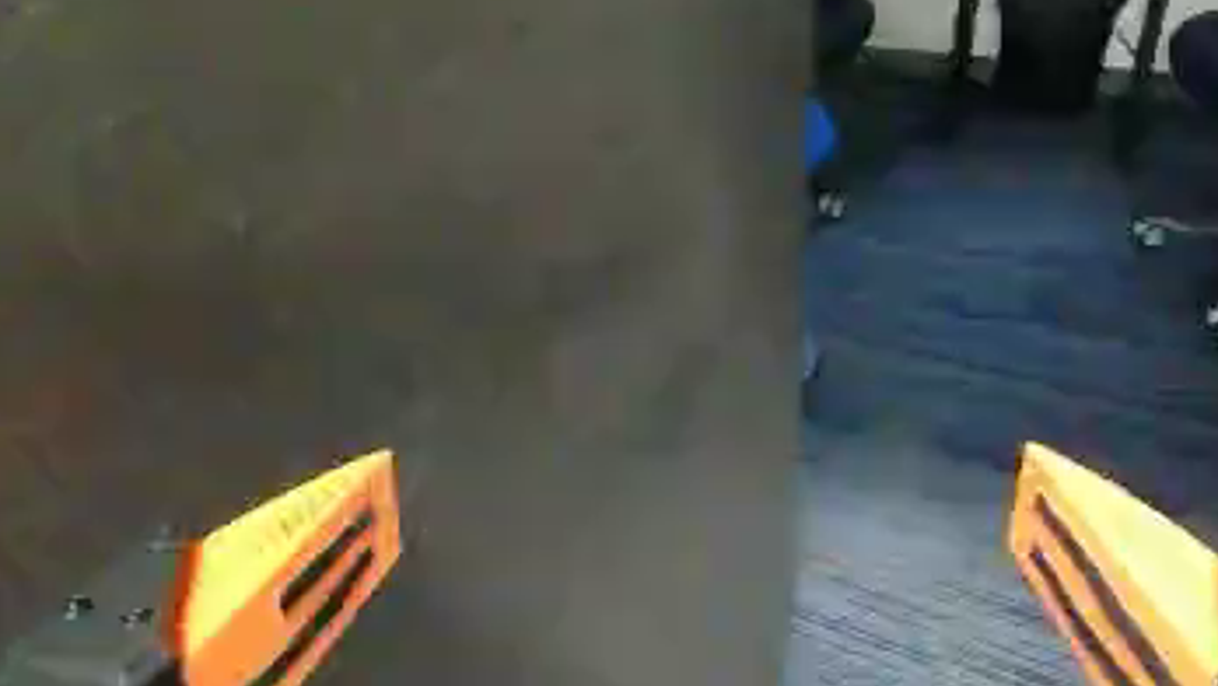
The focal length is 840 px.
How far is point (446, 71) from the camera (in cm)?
24.6
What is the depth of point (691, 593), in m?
0.592
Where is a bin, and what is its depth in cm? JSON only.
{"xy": [1058, 15], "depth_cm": 257.4}
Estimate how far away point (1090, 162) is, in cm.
240.1
